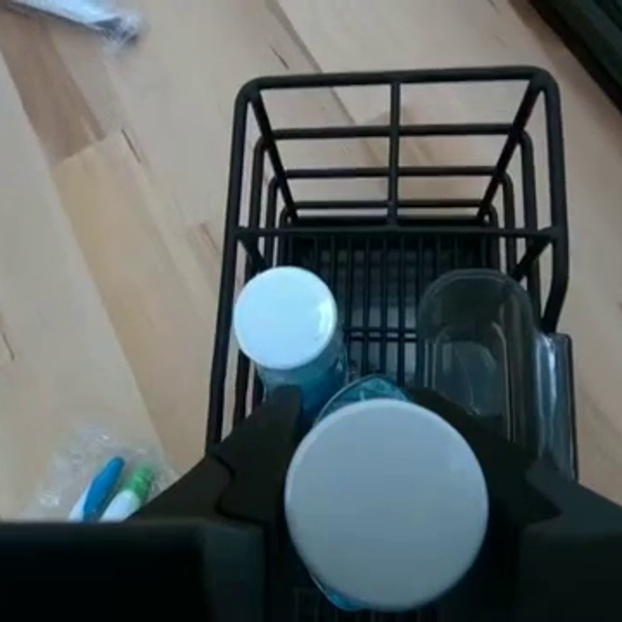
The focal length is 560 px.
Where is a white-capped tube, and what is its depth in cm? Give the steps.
Position in the image: (285, 320)
Opposite edges: (254, 363), (338, 316)
Apparent span = sqrt((338 - 254)^2 + (363 - 316)^2) = 96 px
Physical span ≈ 2.0 cm
Depth = focal length * physical span / apparent span = 560 * 2.0 / 96 = 11.7 cm
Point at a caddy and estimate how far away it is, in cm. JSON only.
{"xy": [391, 260], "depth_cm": 21.0}
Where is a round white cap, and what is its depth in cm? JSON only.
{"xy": [387, 484], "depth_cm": 6.6}
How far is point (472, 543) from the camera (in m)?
0.064
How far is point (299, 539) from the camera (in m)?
0.065
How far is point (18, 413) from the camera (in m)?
0.229
